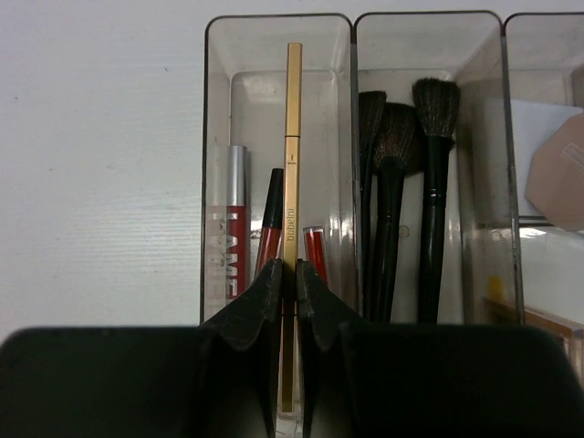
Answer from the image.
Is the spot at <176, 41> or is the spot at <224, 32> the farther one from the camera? the spot at <176, 41>
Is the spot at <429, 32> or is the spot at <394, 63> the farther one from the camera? the spot at <394, 63>
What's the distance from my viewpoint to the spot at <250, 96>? about 247 millimeters
